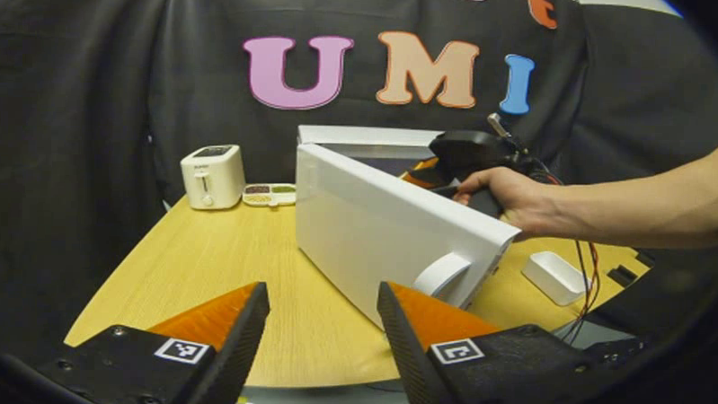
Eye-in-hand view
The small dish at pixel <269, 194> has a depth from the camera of 76.1 centimeters.
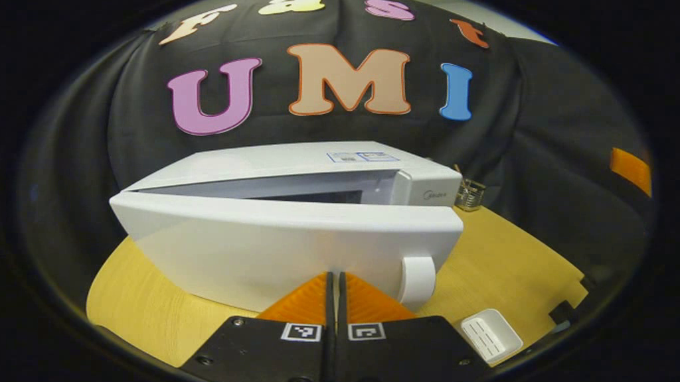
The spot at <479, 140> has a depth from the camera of 61.1 centimeters.
